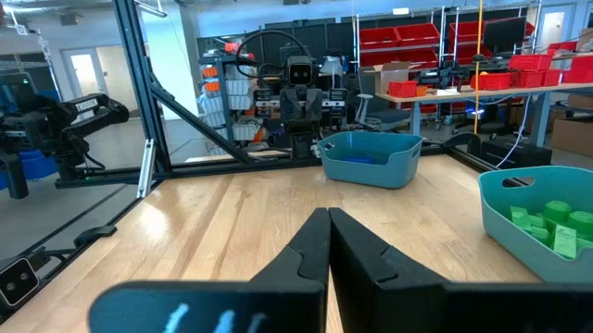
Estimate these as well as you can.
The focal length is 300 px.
sensor-to-spot at (321, 240) distance (inches): 3.0
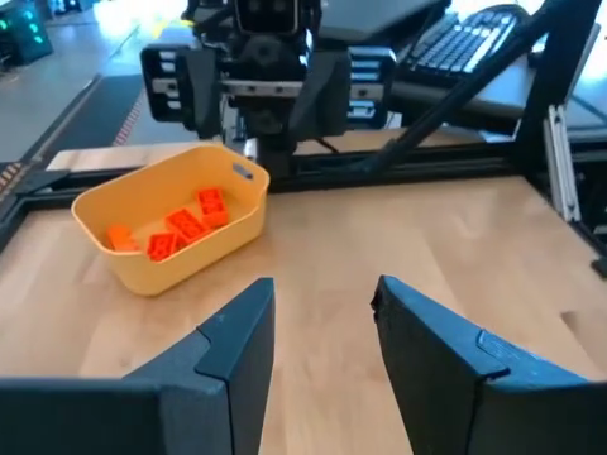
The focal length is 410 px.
sensor-to-spot at (369, 121) distance (inches): 12.6
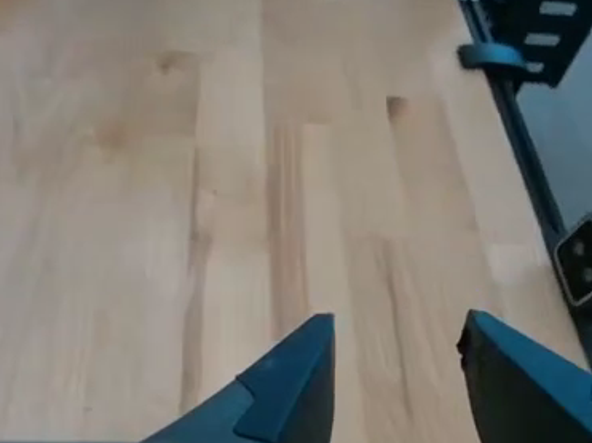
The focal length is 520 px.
sensor-to-spot at (112, 238) distance (inches): 12.6
